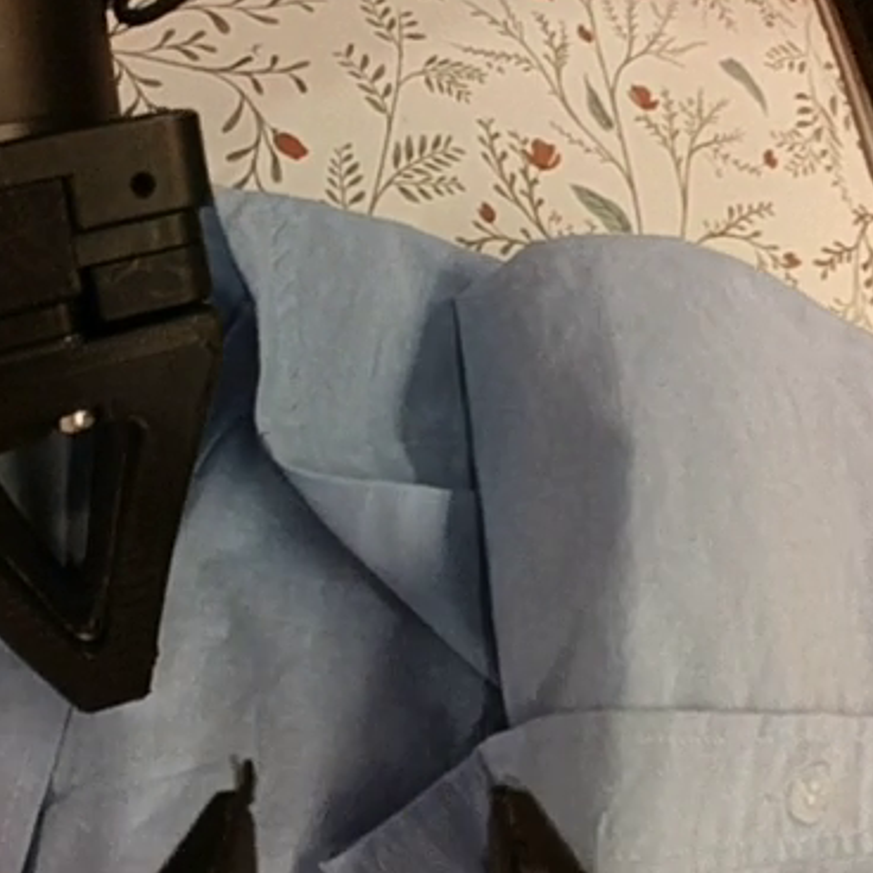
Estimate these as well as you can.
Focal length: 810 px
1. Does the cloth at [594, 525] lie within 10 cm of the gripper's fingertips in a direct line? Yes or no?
yes
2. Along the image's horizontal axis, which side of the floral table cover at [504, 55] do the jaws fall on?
left
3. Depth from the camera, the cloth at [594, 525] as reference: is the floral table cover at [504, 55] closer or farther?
farther
